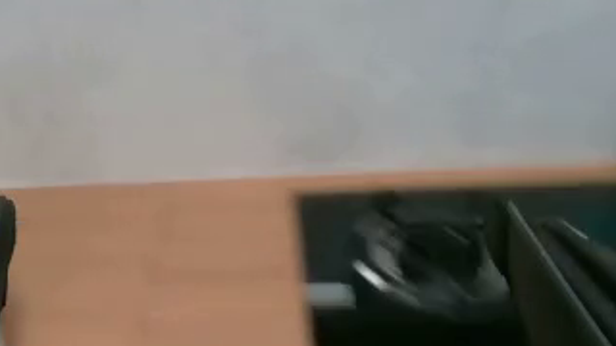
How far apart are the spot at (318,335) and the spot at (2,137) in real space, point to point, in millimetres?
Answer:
Looks like 600 mm.
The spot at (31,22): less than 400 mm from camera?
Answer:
No
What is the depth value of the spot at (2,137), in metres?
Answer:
Roughly 0.929 m from the viewpoint.
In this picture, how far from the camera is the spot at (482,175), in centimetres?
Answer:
Around 99.6 cm.
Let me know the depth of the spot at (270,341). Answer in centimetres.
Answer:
Somewhere near 65.5 cm.
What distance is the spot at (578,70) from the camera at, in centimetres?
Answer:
Estimated at 98.1 cm.
